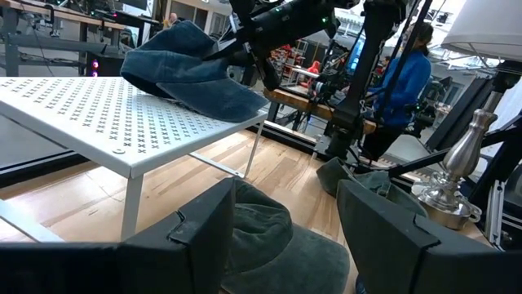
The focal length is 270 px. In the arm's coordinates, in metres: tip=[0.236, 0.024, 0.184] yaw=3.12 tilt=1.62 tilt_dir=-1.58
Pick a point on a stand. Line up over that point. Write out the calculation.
Stand: at (97, 114)
Going straight down, the gripper lands: below the picture
Gap right in the picture ≈ -0.170 m
Gap up in the picture ≈ 0.160 m
Picture right, in the arm's axes = (cos(yaw), sin(yaw)) = (cos(3.12), sin(3.12)) = (-1.000, 0.022)
Picture up, in the arm's axes = (-sin(yaw), cos(yaw)) = (-0.022, -1.000)
Move = gap right × picture right + gap up × picture up = -0.170 × (-1.000, 0.022) + 0.160 × (-0.022, -1.000) = (0.166, -0.164) m
Target = tip + move = (0.236, 0.024) + (0.166, -0.164) = (0.402, -0.140) m
Distance to move = √(0.166² + (-0.164)²) = 0.233 m
Already lined up (within 0.02 m)? 0.233 ≥ 0.02, so no
